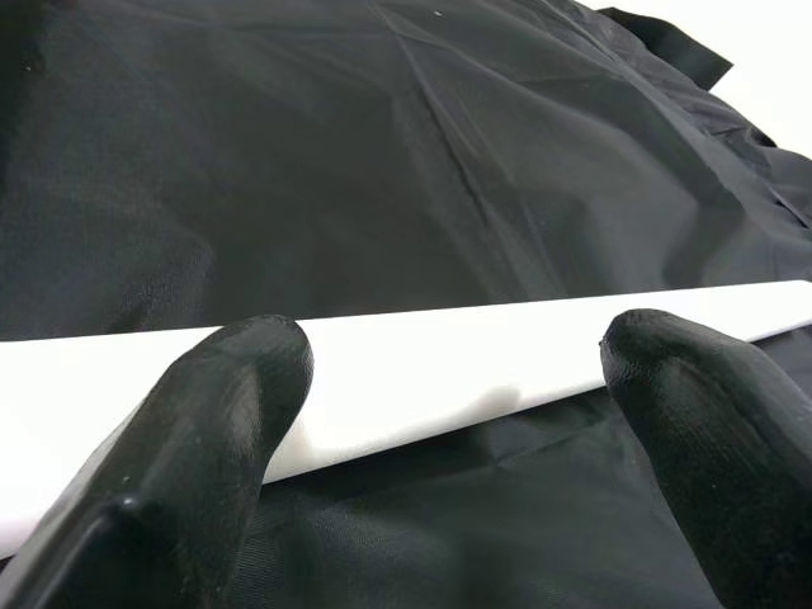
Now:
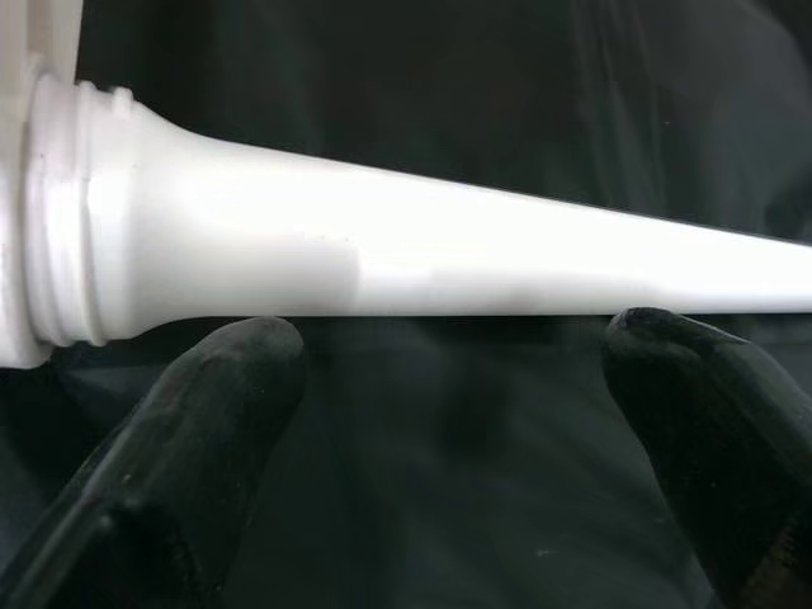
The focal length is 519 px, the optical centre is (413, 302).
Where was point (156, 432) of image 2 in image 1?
on the gripper
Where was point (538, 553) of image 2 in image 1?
out of view
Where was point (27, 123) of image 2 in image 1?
out of view
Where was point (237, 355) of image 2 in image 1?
on the gripper
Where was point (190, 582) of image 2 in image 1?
on the gripper
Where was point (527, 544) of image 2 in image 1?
out of view
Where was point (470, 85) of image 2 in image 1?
[349, 231]
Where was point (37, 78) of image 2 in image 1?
out of view
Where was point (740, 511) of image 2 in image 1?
on the gripper
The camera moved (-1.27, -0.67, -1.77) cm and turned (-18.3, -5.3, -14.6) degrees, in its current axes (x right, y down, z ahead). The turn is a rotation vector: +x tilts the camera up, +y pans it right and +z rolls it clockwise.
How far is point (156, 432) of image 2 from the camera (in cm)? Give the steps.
Same point in image 1: it moves with the camera, so can't triangulate
Estimated depth ≈ 6.0 cm
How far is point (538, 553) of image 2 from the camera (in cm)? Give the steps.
Same point in image 1: out of view, so can't triangulate
Estimated depth ≈ 14.5 cm
